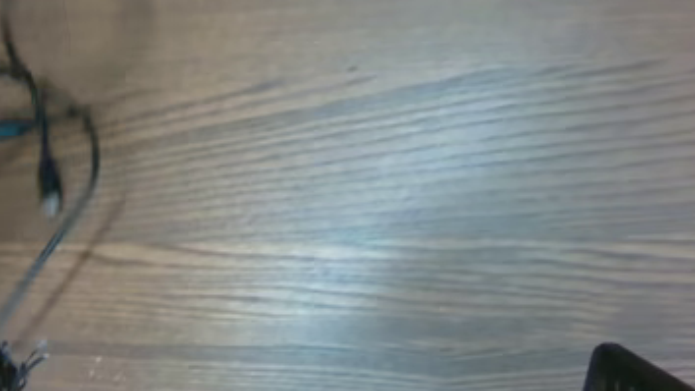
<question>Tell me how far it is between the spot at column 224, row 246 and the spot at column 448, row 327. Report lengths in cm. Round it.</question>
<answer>17</answer>
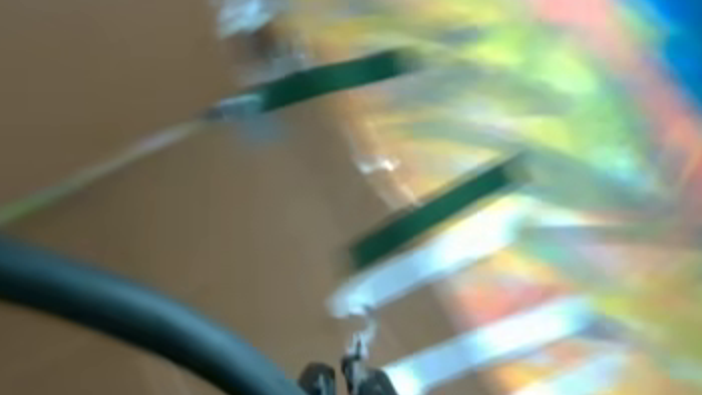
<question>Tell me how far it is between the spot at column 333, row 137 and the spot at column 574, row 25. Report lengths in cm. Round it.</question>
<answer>45</answer>
